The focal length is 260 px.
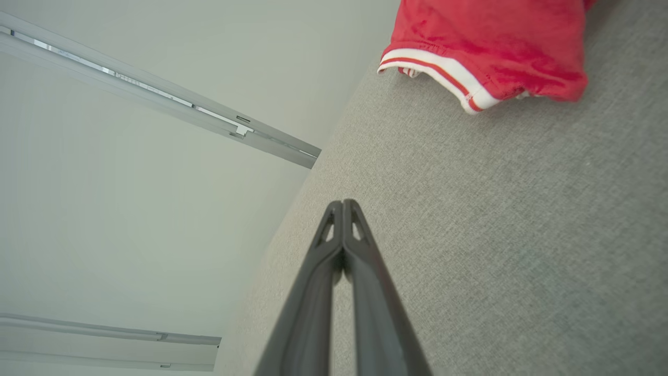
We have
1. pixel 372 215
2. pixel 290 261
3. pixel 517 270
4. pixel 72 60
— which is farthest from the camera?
pixel 72 60

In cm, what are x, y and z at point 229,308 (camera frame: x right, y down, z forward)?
(-40.8, 47.4, 101.2)

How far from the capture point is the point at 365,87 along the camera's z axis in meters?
0.359

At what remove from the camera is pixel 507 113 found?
0.163 m

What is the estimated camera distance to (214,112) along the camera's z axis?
649 mm

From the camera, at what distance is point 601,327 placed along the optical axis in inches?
3.99

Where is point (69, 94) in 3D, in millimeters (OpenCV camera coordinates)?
(-607, -218, 564)

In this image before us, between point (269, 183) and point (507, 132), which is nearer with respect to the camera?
point (507, 132)

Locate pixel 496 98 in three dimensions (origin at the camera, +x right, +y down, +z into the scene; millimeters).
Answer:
(93, -51, 145)

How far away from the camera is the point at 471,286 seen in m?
0.150

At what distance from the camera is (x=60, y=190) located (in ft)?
2.165

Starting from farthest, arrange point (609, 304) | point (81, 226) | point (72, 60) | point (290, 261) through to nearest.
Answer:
point (81, 226) → point (72, 60) → point (290, 261) → point (609, 304)

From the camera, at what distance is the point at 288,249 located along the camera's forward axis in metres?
0.397

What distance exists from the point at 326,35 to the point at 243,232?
0.629 m

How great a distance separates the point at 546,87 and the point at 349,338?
22.4 centimetres

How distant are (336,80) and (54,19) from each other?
0.621 m

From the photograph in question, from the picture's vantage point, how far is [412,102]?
24.7 cm

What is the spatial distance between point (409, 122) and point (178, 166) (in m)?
0.668

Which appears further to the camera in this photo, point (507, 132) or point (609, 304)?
point (507, 132)

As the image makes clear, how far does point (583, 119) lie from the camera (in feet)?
0.418

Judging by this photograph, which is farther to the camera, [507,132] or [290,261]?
[290,261]

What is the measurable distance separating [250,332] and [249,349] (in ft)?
0.088

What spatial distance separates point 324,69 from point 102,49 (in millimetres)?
499
